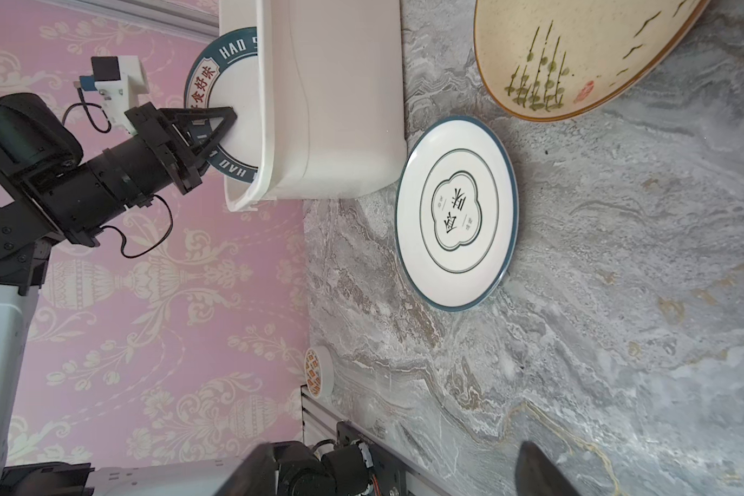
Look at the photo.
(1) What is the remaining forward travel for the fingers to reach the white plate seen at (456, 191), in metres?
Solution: The white plate seen at (456, 191): 0.300 m.
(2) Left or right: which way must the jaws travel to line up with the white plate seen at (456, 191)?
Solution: Hmm, right.
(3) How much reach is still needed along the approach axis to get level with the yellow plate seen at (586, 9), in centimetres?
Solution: About 24.2 cm.
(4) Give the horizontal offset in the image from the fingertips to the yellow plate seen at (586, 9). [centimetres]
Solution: I'd say 13.7 cm to the right.
